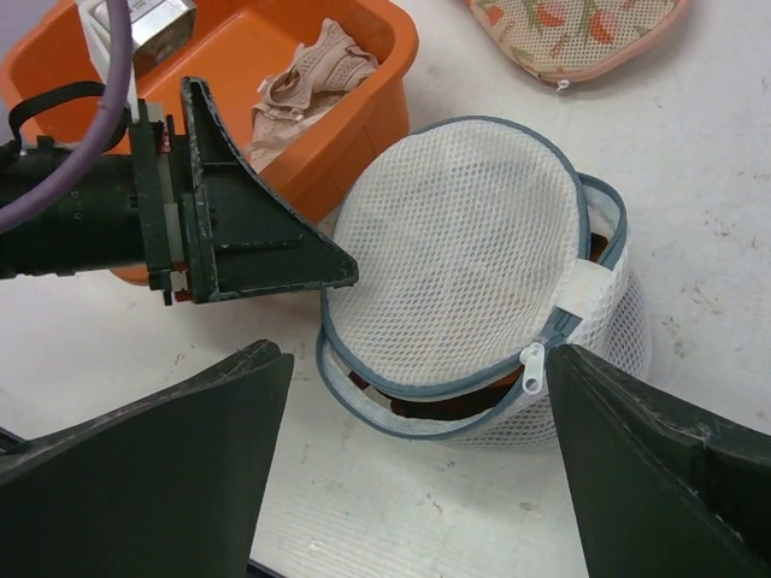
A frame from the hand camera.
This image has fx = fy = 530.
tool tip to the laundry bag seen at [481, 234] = 14.1 cm
